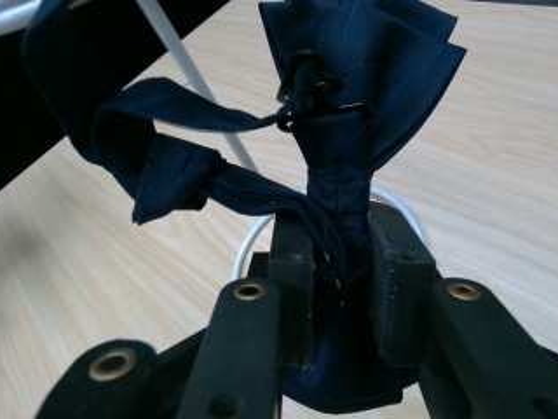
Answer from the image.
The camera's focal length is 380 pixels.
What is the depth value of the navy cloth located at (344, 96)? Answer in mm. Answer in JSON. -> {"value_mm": 89}
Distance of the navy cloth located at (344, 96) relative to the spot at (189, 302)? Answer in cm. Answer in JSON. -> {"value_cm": 23.1}
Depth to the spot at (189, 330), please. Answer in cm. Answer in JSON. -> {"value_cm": 27.0}
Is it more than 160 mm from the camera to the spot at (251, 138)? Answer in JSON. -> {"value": true}
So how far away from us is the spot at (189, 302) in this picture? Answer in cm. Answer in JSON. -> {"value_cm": 28.4}
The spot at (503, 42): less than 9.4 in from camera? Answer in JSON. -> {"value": false}
